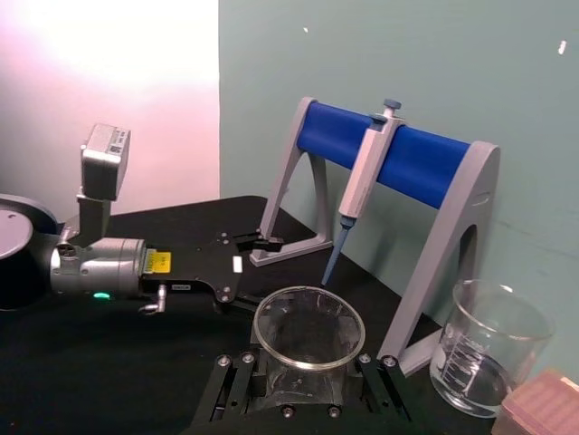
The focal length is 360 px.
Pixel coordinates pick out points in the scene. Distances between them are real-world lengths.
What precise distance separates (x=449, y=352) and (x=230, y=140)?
0.805 meters

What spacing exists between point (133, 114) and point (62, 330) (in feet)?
2.147

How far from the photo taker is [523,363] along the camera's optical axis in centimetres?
34.2

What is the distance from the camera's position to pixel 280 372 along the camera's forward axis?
0.475 feet

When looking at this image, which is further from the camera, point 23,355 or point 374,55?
point 374,55

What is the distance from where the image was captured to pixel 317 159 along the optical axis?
58.1 centimetres

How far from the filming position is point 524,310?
0.375 metres

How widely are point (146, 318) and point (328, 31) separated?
0.530m

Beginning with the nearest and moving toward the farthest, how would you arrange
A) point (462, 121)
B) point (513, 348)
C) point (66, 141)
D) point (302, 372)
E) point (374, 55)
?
point (302, 372)
point (513, 348)
point (462, 121)
point (374, 55)
point (66, 141)

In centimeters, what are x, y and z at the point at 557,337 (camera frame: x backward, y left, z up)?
(-38.0, -29.1, -12.9)

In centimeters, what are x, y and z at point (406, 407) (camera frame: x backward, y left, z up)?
(-13.0, -4.4, -7.0)

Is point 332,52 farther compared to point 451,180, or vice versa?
point 332,52

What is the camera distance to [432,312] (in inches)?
20.38

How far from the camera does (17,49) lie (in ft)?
2.498

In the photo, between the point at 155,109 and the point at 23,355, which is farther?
the point at 155,109

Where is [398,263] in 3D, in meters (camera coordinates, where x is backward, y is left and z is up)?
(-0.556, -0.174, -0.071)

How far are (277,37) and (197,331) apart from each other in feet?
1.930

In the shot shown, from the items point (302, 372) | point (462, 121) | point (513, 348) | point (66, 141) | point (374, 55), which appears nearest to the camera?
point (302, 372)

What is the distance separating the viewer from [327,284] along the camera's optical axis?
570mm

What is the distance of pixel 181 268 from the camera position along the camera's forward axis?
35.2 cm

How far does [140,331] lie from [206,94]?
737 millimetres

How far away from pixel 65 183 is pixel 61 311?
0.581 metres

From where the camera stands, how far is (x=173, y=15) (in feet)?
2.863
